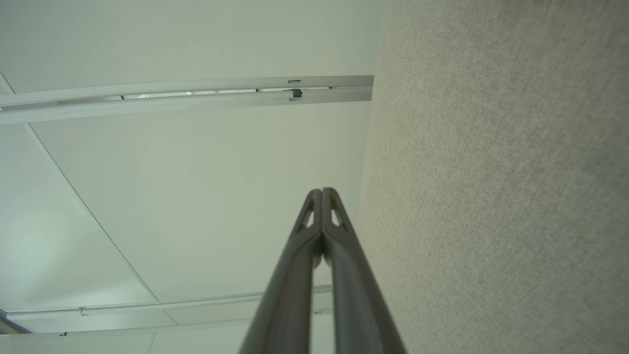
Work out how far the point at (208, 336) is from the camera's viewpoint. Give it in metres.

1.26 metres.

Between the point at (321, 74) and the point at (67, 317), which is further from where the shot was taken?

The point at (67, 317).

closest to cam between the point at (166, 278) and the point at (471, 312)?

The point at (471, 312).

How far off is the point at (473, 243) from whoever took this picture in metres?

0.17 metres.

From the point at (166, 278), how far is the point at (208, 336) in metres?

0.43 metres.

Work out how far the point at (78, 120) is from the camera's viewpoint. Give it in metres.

0.67 metres.

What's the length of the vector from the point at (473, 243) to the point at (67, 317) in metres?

1.86 metres.

